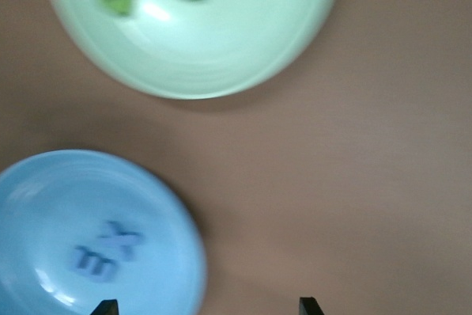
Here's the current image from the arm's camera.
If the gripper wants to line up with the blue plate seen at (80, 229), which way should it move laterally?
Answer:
Left
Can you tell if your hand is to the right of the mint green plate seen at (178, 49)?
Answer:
Yes
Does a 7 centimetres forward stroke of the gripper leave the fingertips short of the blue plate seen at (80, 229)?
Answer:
Yes
